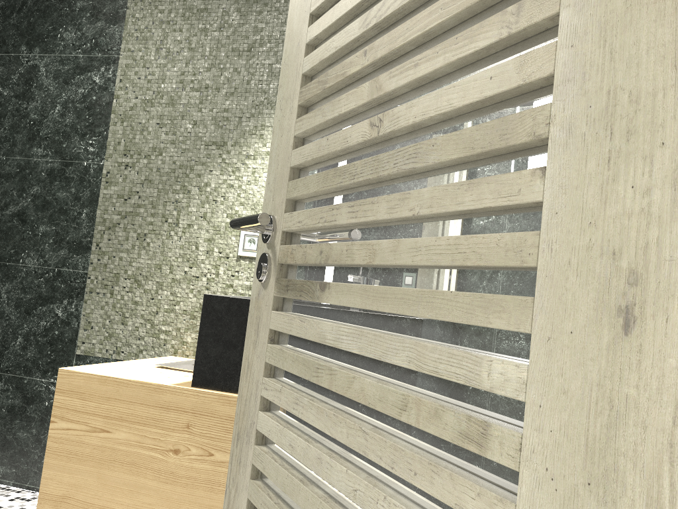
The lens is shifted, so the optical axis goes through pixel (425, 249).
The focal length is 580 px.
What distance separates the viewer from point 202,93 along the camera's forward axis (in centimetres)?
283

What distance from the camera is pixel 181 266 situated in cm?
275

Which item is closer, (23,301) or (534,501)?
(534,501)

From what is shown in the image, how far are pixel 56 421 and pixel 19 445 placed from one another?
1.08 metres

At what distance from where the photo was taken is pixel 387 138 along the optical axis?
890 mm

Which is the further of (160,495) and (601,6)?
(160,495)

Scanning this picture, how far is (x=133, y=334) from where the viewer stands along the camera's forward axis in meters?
2.77

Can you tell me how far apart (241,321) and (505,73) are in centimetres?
159

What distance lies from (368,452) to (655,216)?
1.66ft

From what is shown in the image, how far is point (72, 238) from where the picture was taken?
2.90 meters

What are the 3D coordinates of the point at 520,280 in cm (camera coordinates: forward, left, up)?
(61, -10, -3)

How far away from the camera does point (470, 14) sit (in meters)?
0.75

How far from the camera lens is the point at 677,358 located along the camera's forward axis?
1.43 feet

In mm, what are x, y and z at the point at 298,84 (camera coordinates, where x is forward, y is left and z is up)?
(1210, 266, 346)

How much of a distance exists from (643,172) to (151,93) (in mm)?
2960

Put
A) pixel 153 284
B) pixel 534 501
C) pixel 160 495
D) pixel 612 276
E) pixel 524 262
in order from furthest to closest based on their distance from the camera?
pixel 153 284, pixel 160 495, pixel 524 262, pixel 534 501, pixel 612 276

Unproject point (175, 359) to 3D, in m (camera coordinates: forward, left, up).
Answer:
(2.61, 1.13, -0.49)

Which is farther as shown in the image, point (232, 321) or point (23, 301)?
point (23, 301)

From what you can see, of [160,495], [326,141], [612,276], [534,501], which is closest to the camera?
[612,276]

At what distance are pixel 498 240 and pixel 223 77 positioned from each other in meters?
2.58

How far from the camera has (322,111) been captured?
3.55 ft

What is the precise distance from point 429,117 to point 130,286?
2.51m

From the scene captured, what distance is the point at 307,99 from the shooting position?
3.79ft
